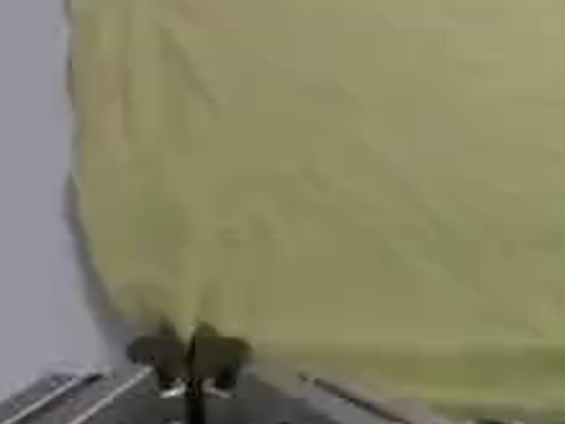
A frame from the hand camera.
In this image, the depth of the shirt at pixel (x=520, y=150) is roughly 36.5 centimetres.
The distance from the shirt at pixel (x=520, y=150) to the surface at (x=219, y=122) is 12.3 centimetres.
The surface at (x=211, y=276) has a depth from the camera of 26.2 centimetres.
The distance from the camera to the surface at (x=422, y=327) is 26.4 centimetres.
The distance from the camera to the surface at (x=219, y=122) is 33.8 centimetres.
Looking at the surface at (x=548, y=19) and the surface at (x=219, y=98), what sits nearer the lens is the surface at (x=219, y=98).
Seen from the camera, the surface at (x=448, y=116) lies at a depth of 37.7 centimetres.
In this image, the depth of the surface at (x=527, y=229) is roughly 31.8 centimetres.
